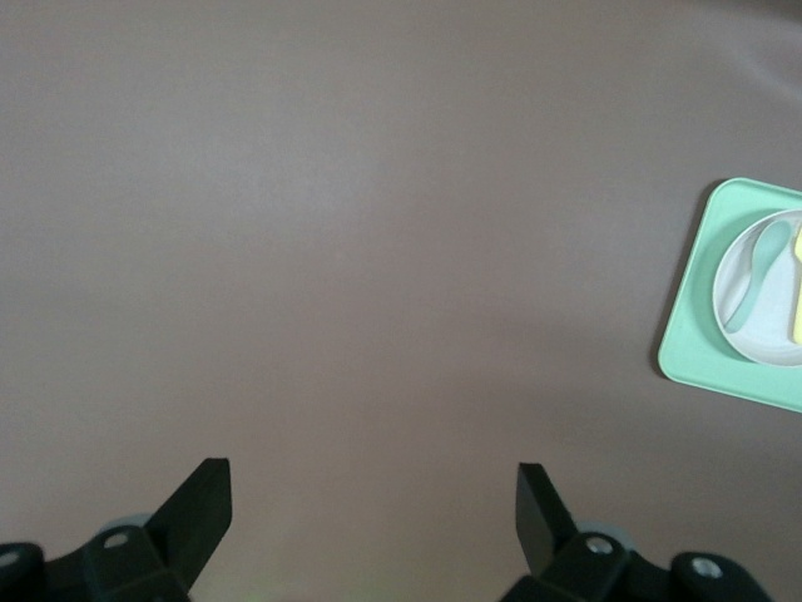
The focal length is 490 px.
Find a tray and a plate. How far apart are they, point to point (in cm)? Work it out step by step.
Tray: pixel (697, 358), depth ≈ 63.1 cm
Plate: pixel (765, 341), depth ≈ 62.5 cm
Offset in the image plane ≈ 8.8 cm
Depth offset = 63.1 - 62.5 = 0.6 cm
Total distance = sqrt(offset in the image plane^2 + depth offset^2) = sqrt(8.8^2 + 0.6^2) = 8.8 cm
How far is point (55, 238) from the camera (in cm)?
62.8
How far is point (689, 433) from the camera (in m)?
0.65
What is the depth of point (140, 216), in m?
0.62
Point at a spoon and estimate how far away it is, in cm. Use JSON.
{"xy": [775, 237], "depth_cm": 60.4}
